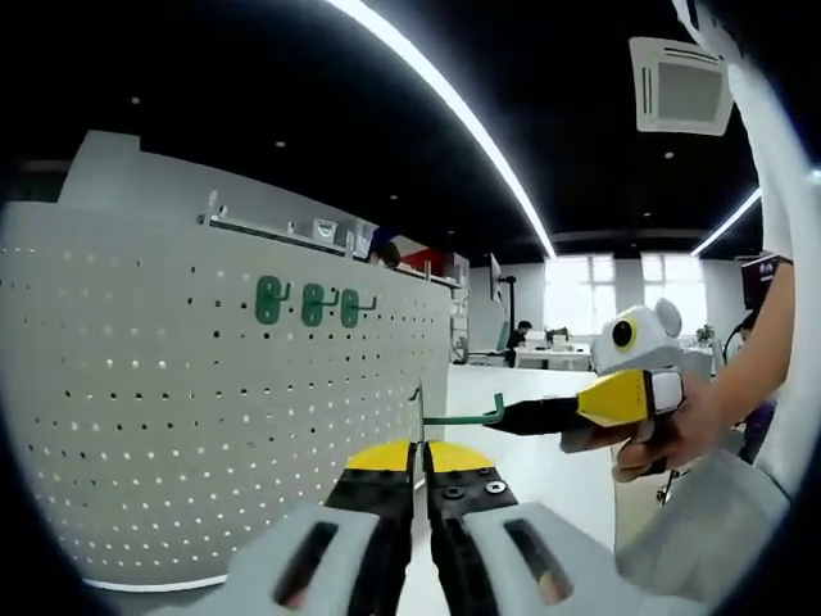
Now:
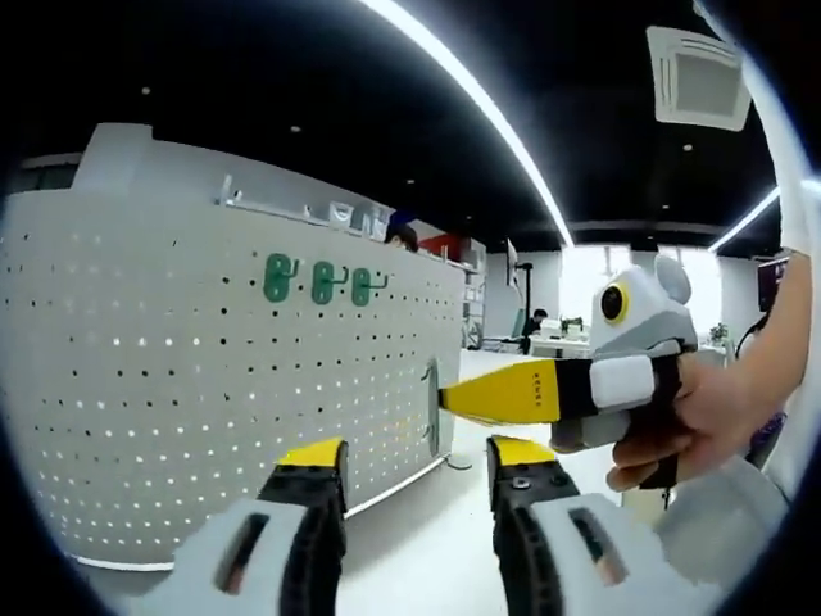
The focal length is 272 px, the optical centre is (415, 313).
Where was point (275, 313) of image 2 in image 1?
[266, 336]
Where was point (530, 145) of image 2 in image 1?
[512, 159]
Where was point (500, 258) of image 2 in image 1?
[483, 272]
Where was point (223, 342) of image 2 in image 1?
[216, 364]
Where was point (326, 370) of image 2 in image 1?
[318, 390]
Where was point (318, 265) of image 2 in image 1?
[308, 287]
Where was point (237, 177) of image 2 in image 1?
[222, 192]
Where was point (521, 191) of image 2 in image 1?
[503, 205]
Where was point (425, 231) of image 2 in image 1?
[407, 247]
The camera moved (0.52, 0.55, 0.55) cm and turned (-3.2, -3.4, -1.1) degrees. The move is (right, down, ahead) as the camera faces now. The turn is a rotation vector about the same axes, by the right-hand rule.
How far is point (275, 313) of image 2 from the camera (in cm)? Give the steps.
Match in image 1: (266, 336)
Lens distortion: too large to triangulate
Estimated depth ≈ 22.8 cm
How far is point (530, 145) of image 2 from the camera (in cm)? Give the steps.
Match in image 1: (512, 159)
Lens distortion: too large to triangulate
Estimated depth ≈ 236.8 cm
